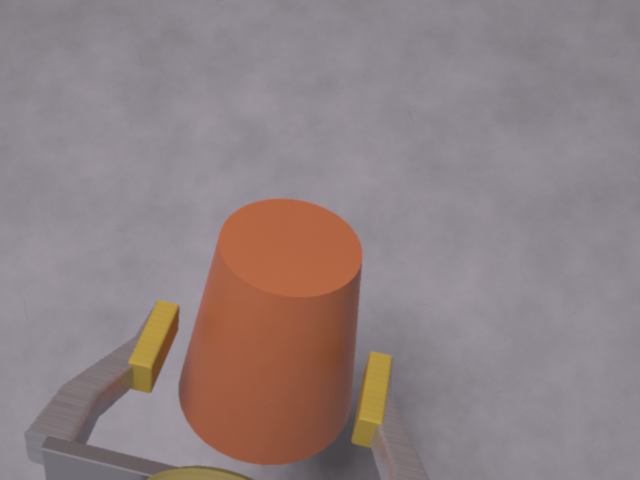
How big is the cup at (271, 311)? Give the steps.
Physical span ≈ 11.3 cm
Edges: (259, 464), (280, 198)
Apparent span = √((280 − 259)² + (464 − 198)²) = 267 px
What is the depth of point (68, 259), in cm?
62.9
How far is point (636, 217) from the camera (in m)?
0.626
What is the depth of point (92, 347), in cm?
59.7
